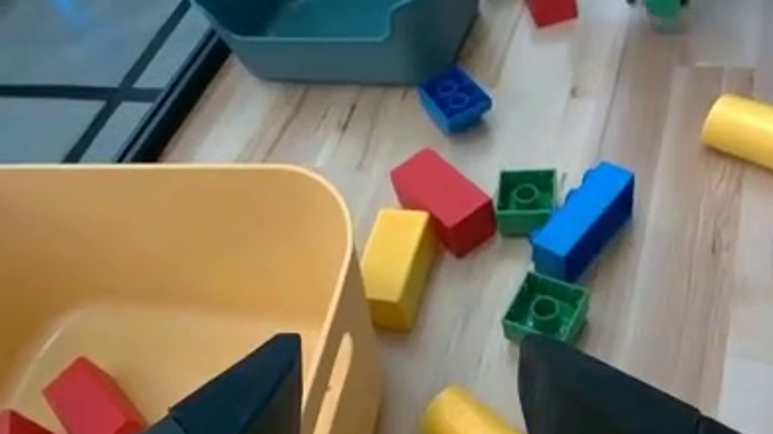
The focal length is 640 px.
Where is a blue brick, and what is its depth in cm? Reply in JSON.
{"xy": [571, 240], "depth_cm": 32.2}
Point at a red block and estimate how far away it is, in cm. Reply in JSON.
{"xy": [435, 191], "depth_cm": 37.3}
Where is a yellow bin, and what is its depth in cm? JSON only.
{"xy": [139, 266], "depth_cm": 37.6}
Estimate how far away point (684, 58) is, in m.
0.417
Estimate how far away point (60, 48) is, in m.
2.753
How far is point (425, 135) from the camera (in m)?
0.445
